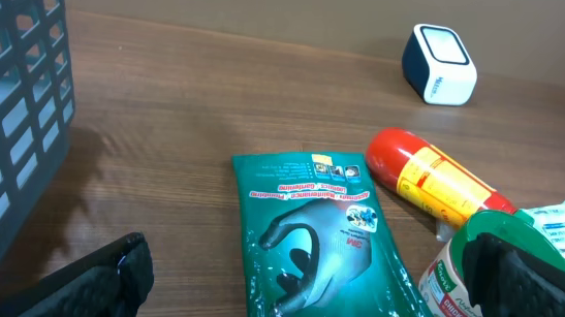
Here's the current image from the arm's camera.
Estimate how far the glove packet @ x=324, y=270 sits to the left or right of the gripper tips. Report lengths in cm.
Right: 0.9 cm.
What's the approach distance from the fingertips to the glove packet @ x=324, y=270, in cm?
Around 10.6 cm.
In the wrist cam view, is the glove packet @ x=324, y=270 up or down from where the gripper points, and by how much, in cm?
Down: 12.7 cm.
